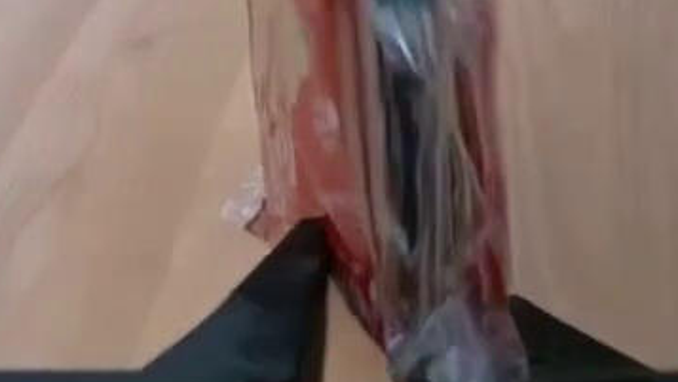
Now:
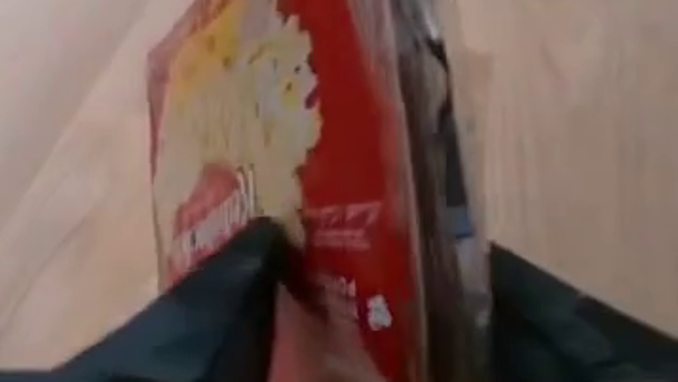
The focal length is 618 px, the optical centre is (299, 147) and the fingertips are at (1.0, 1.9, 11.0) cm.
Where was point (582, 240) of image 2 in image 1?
[575, 165]
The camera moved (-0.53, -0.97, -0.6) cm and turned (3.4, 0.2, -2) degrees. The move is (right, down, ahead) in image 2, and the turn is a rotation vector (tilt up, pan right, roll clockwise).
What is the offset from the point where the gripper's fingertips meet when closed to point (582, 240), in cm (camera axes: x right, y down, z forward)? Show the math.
Match in image 1: (575, 165)
Lens distortion: small
Without the rotation = (575, 165) rotated by (-3.4, -0.2, 2) degrees = (572, 211)
Disparity in y = 211 - 240 = -29 px
Pixels from centre = 211 - 147 = 64 px
Depth = (focal length × move down - pixels from centre × move ahead) / disparity = (618 × (-0.97) - 64 × (-0.6)) / (-29) = (-599.46 - (-38.4)) / (-29) = -561.06 / (-29) = 19.3 cm
Right of the camera = (x - centre x) × depth / focal length = (582 - 299) × 19.3 / 618 = 8.8 cm
Down from the camera = (y - centre y) × depth / focal length = (240 - 147) × 19.3 / 618 = 2.9 cm
From the fingertips = (right, down, depth) - fingertips = (8.8, 2.9, 19.3) - (1.0, 1.9, 11.0) = (7.8, 1.0, 8.3) cm
Between the fingers? no
